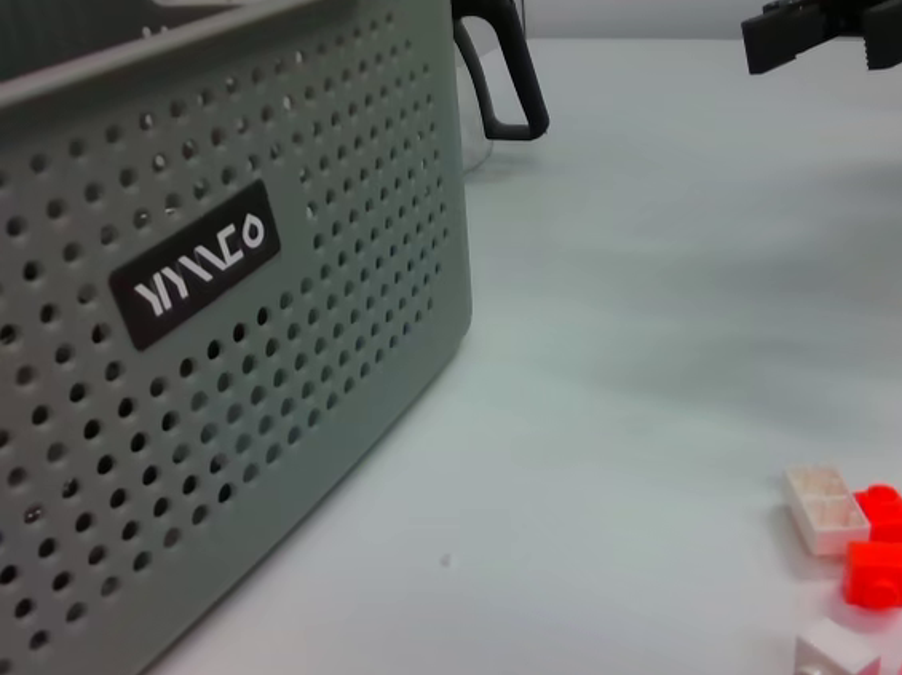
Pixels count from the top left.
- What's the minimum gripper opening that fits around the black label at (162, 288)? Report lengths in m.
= 0.02
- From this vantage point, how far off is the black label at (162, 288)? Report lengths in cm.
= 24
